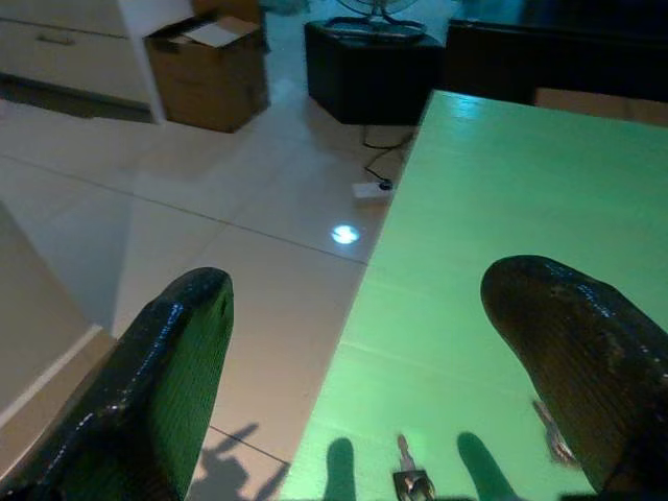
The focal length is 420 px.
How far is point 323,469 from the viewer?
0.25 metres

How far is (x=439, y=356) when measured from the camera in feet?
0.98

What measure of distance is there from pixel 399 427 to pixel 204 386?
0.697ft

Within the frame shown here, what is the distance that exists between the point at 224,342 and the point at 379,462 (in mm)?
194

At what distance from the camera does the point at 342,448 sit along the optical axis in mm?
257

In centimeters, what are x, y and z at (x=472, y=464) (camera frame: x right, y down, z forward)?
(8.1, 12.7, 24.9)

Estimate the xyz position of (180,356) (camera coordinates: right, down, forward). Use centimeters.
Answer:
(-2.6, 1.7, 6.9)

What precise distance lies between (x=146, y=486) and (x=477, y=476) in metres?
0.23

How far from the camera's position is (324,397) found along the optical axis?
0.919 ft

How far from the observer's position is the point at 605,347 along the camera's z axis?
0.216ft

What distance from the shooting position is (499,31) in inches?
33.22

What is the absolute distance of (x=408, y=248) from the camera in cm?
37.4

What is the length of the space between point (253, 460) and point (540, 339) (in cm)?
80.4

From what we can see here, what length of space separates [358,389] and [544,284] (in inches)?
8.72

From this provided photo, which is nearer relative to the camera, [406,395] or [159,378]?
[159,378]

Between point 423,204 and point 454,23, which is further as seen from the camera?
point 454,23

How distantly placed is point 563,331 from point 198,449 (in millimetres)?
71

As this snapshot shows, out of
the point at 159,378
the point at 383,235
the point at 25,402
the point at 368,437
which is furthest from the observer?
the point at 25,402

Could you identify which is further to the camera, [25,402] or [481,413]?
[25,402]

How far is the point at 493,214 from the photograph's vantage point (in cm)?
40.8

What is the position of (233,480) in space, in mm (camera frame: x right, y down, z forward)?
(-183, 410, 751)

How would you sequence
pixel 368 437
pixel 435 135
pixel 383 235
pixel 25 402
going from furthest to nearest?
pixel 25 402, pixel 435 135, pixel 383 235, pixel 368 437

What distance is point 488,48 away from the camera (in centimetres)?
86.6
